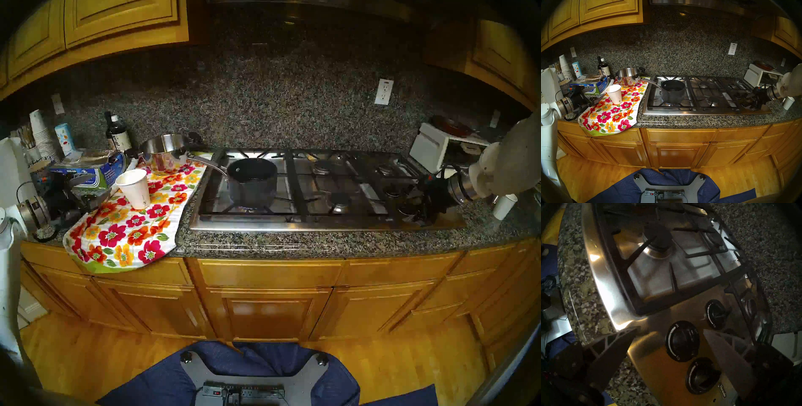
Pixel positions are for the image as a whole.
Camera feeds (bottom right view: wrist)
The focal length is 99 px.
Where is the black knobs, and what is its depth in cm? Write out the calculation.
Location: (682, 341)
Opposite edges: (682, 320), (682, 361)
Apparent span = 361 - 320 = 41 px
Physical span: about 6.8 cm
Distance = focal length * physical span / apparent span = 99 * 6.8 / 41 = 16.4 cm
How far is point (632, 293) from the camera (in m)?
0.128
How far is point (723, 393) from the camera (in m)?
0.173
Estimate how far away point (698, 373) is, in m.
0.156
